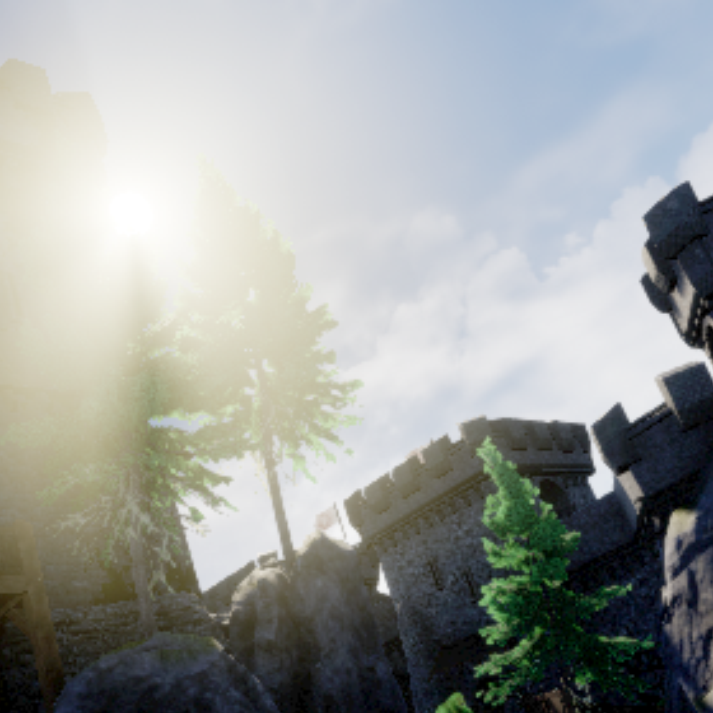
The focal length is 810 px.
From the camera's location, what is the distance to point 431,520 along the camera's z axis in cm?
4675

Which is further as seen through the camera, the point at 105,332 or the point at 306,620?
the point at 306,620

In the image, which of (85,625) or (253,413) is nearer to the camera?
(85,625)

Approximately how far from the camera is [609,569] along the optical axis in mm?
40470

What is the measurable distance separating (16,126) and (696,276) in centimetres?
2372

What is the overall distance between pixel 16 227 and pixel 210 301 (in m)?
8.53

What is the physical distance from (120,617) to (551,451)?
114 feet

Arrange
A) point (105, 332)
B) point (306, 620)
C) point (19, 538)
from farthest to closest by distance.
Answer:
point (306, 620) → point (105, 332) → point (19, 538)

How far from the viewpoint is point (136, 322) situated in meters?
18.7

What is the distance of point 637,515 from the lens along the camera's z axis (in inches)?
1285

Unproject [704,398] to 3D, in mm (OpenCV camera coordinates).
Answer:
(11141, 1589, 27562)

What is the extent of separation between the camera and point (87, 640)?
17305 mm

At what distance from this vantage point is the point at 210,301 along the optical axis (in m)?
23.5

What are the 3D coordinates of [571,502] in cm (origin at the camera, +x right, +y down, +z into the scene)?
(1242, 878, 4788)

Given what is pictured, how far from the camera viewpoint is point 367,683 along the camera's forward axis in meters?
19.8

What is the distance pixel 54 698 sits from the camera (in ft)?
43.8

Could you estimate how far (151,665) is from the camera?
13.4m

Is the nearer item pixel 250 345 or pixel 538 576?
pixel 250 345

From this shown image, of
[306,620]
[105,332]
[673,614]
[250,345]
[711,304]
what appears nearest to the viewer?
[105,332]

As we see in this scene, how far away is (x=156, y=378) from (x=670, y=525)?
18.3 metres

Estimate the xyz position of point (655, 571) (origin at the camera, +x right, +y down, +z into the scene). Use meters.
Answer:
(14.05, 10.33, 38.47)

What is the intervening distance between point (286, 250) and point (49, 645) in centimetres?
1444

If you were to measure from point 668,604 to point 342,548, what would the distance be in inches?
451
